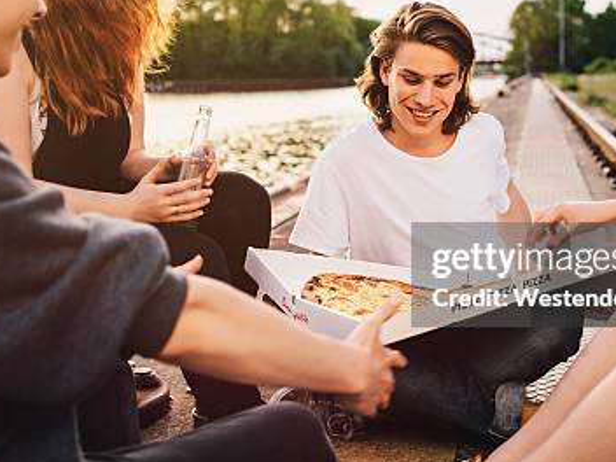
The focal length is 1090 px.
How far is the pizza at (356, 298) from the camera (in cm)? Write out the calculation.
Edges: (302, 288), (411, 303)
Real span: about 30.2 cm
Span in the image = sqrt((411 - 302)^2 + (303 - 288)^2) = 110 px
Distance from the camera = focal length * real span / span in the image = 1090 * 30.2 / 110 = 299.3 cm
